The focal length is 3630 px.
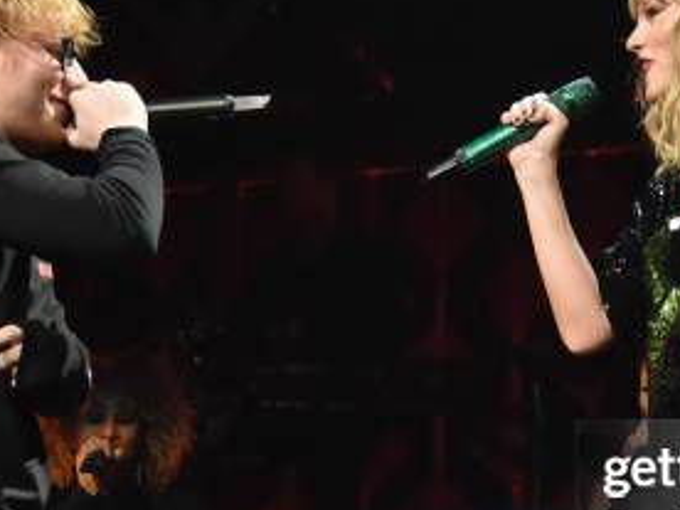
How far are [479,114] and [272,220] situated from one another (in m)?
4.69

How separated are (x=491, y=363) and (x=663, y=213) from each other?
774 cm

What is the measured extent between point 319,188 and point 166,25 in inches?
103

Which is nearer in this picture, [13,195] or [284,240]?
[13,195]

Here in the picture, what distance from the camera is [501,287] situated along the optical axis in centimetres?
1635

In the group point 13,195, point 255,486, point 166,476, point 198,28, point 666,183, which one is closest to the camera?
point 13,195

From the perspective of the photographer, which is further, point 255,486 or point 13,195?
point 255,486

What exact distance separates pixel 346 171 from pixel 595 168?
2.46 meters

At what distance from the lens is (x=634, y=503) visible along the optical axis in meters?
5.23

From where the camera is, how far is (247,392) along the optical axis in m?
11.9

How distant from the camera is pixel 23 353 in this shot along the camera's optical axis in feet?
14.0

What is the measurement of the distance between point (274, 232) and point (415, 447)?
1.43 meters

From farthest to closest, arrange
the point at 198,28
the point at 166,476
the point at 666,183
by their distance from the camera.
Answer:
the point at 198,28
the point at 166,476
the point at 666,183

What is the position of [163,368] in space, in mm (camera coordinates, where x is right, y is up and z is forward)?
(-479, -308, 9872)

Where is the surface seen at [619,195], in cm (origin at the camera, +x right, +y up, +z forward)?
(119, 25, 1541)

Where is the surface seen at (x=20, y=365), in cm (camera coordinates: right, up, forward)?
(-37, -13, 426)

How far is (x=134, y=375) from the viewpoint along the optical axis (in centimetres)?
949

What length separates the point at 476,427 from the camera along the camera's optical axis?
14292mm

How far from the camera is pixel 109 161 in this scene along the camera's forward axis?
14.8 ft

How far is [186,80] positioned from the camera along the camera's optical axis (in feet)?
40.1

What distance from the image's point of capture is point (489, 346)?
15.9 metres

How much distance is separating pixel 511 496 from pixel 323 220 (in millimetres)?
1344
